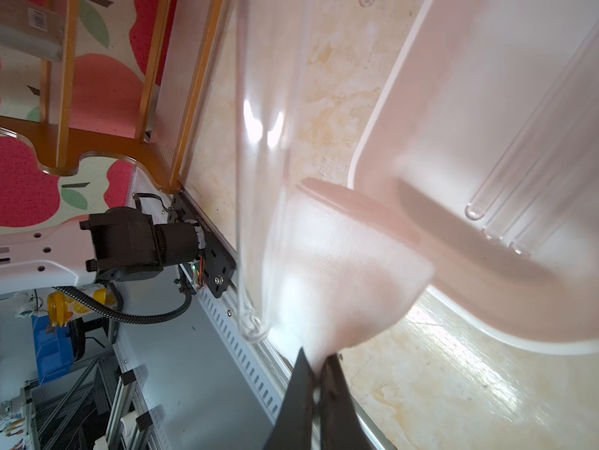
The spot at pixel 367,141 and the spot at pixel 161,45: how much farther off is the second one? 29.3 cm.
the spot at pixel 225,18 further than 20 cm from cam yep
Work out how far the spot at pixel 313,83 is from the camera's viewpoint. The spot at pixel 313,83 sits about 27.6 cm away.
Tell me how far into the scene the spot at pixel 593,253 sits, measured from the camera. Its depth is about 14.7 cm.
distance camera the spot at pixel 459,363 The depth is 20.2 cm.
